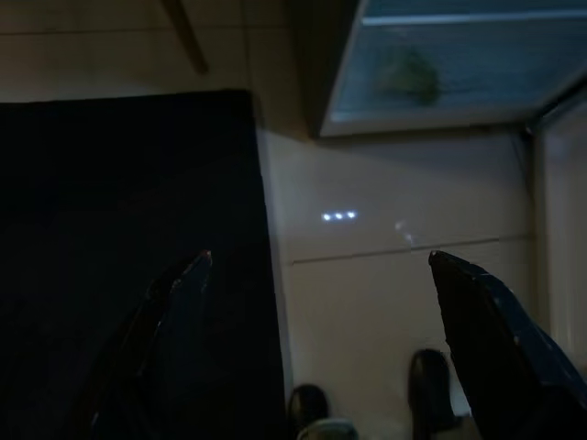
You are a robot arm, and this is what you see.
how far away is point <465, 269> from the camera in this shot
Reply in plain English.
Looking through the camera, point <465, 269> is about 9.1 cm away.

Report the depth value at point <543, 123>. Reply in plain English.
Relative to the camera, point <543, 123> sits at a depth of 74.8 cm.

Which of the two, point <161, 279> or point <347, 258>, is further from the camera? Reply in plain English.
Of point <161, 279> and point <347, 258>, the more remote from the camera is point <347, 258>.

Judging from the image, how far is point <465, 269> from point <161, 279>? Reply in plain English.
The segment joining point <465, 269> and point <161, 279> has a length of 7.4 cm.

